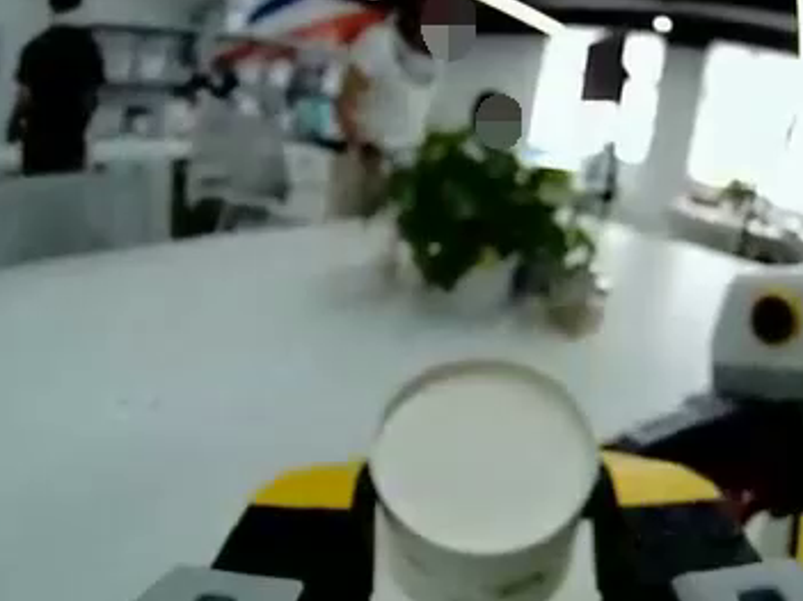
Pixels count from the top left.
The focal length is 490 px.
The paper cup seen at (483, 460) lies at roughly 10.2 cm from the camera.
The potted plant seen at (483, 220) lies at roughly 77.0 cm from the camera.
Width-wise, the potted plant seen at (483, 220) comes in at 24.4 cm.
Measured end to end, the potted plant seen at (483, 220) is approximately 36.3 cm.
